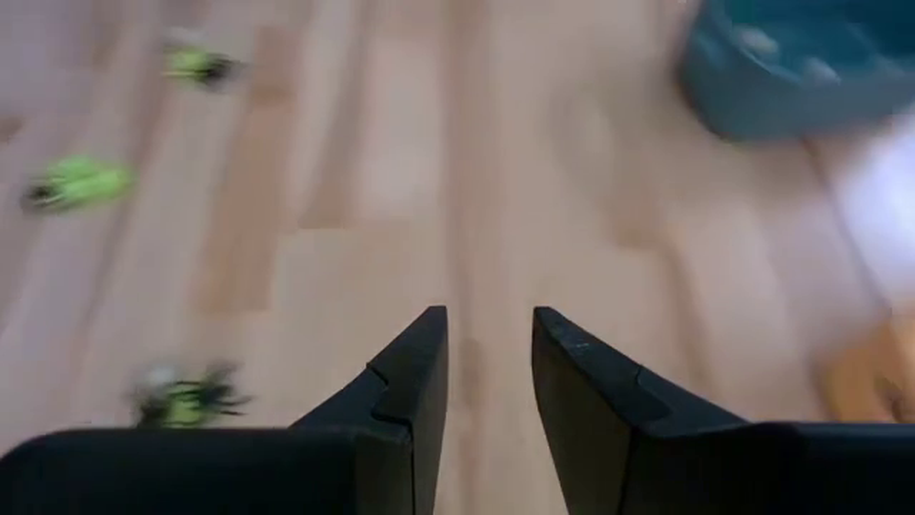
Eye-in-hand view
> Determine the axial distance between the fingertips and the green spider located at x=80, y=183. I need it in centimeters. A rough figure will do.
17 cm
> do i go right to grab the green spider located at x=80, y=183?
No
